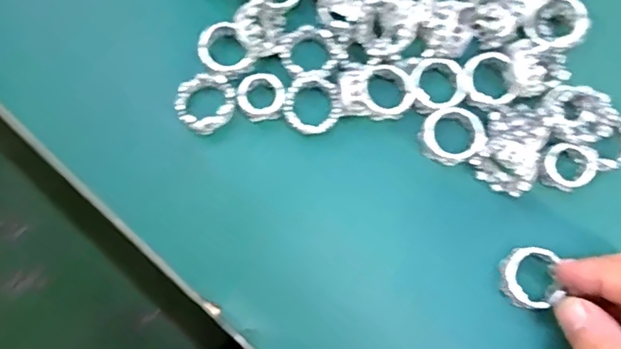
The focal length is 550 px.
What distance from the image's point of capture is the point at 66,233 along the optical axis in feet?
3.320

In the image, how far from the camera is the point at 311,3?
0.293 m

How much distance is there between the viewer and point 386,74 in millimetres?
284

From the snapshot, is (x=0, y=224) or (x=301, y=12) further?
(x=0, y=224)

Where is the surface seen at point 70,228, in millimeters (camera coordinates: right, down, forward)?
(-439, 99, 1013)

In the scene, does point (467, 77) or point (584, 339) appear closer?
point (584, 339)

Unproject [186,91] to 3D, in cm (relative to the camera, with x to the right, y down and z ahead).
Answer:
(-6.2, -4.2, 27.7)

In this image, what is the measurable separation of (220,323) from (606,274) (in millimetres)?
170

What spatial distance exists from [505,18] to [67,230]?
93.1 cm

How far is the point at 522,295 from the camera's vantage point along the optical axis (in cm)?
25.0

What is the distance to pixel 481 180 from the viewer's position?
27.5 cm

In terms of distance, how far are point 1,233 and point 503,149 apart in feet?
3.181

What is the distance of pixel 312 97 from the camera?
0.288 meters

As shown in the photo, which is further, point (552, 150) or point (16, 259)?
point (16, 259)

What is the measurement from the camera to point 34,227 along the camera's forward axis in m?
0.996

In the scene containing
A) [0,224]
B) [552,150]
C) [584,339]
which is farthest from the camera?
[0,224]

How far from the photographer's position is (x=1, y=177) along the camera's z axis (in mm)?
947

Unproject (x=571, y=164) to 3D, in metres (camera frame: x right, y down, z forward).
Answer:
(0.132, -0.005, 0.279)

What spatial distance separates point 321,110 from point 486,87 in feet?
0.282

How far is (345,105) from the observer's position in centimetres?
27.0

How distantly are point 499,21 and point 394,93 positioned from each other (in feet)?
0.207

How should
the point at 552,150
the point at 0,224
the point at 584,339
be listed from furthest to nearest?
the point at 0,224 > the point at 552,150 > the point at 584,339
